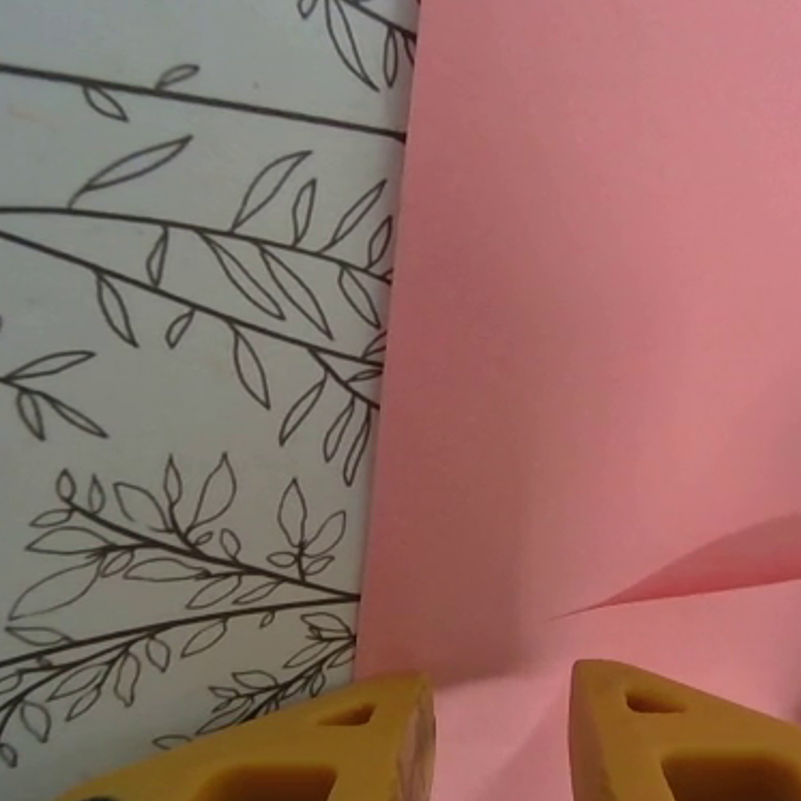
Looking at the image, how far left or right of the fingertips is the thin salmon-pink paper sheet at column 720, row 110, in cm? A rough figure will do. Digits only. Use signs: + is right. -> +2
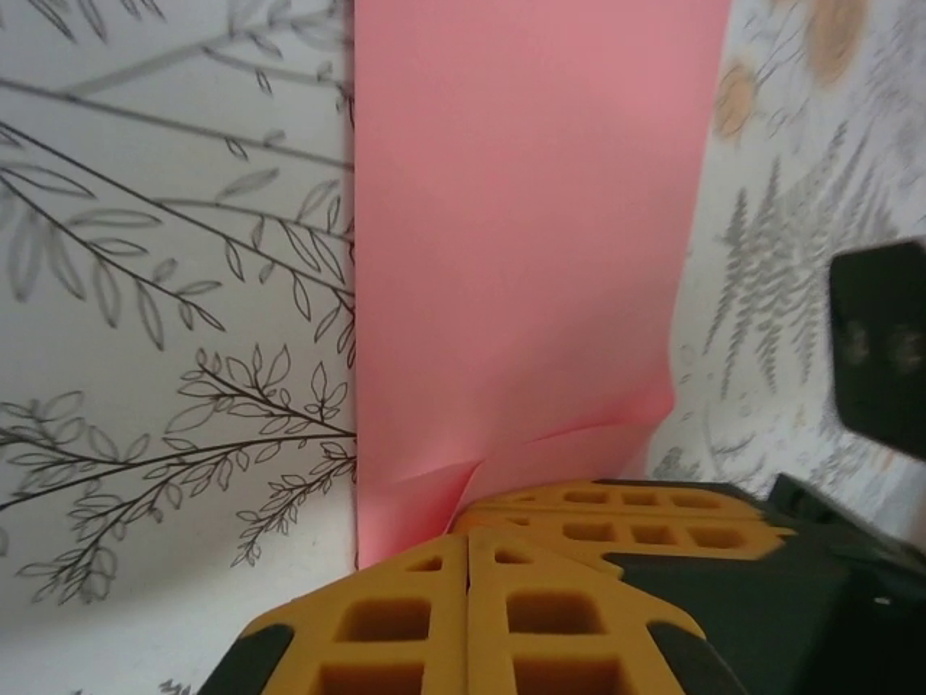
Looking at the image, how far left or right of the fingertips is the thin salmon-pink paper sheet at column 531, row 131, in cm? A rough figure will do. Digits only. Use signs: + is right. -> +1
